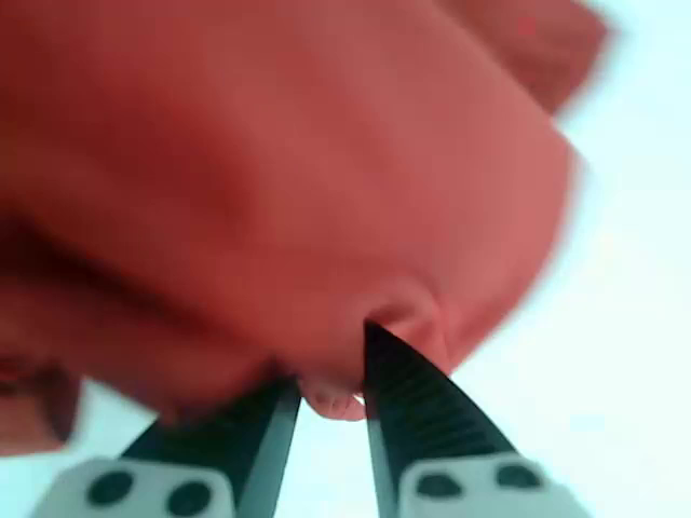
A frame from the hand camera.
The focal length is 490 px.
(1) Depth-wise, which is further back, the surface at (465, 486) or the surface at (560, 305)?
Solution: The surface at (560, 305) is further away.
(2) Depth-wise, which is further back, the surface at (634, 406) or the surface at (254, 489)?
Solution: The surface at (634, 406) is further away.
(3) camera to the surface at (636, 296) distance pls
Give it in m. Round it.
Solution: The surface at (636, 296) sits about 0.15 meters away.
(4) Range to the surface at (626, 264) (m)? Round it.
Solution: Maybe 0.15 meters.
(5) Along the viewing direction, how far away is the surface at (609, 390) (m)? Round it.
Solution: 0.15 meters.
(6) What distance is there between the surface at (560, 305) and the surface at (634, 406) (m)? Round it.
Solution: Straight line: 0.04 meters.
